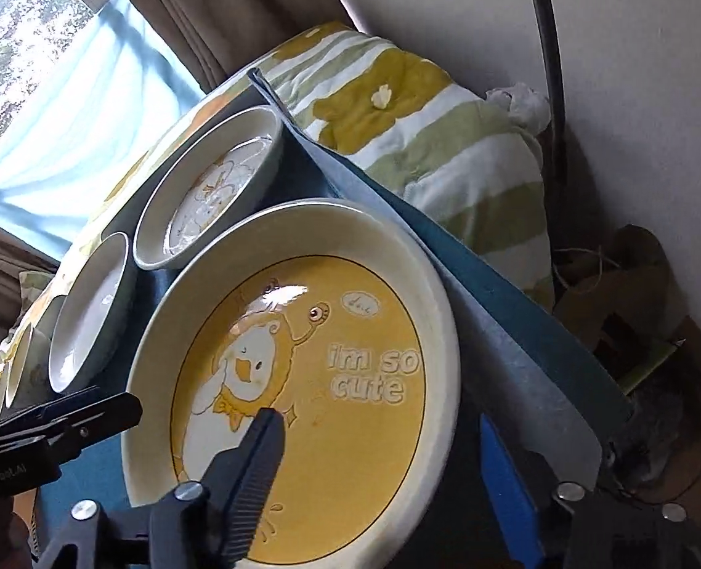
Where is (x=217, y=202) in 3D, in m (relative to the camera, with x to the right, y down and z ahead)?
(-0.116, -0.073, 0.310)

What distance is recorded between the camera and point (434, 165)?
474mm

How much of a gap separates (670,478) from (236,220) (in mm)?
853

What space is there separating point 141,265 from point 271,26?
48.40 inches

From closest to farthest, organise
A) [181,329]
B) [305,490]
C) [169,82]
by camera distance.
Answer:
[305,490]
[181,329]
[169,82]

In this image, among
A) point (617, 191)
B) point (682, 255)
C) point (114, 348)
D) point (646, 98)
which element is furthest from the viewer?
point (617, 191)

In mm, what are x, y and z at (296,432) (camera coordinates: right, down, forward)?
(-25, 67, 161)

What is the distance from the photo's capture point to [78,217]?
1.39m

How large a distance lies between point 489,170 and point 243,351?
38.0cm

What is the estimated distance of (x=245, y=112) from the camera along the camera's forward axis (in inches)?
12.73

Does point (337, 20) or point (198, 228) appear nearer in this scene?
point (198, 228)

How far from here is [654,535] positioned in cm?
4.5

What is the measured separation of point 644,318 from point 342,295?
2.179ft

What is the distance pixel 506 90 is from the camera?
0.61 metres

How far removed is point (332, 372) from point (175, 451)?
114 mm

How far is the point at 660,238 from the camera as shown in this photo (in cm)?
46.2

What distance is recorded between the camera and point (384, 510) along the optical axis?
11.5 cm

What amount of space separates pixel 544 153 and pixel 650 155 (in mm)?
230

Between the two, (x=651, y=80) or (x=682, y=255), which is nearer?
(x=651, y=80)

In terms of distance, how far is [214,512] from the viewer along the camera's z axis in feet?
0.22

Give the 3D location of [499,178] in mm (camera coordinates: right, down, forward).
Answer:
(186, -137, 440)

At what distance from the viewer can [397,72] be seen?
59.1cm

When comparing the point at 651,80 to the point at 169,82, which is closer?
the point at 651,80
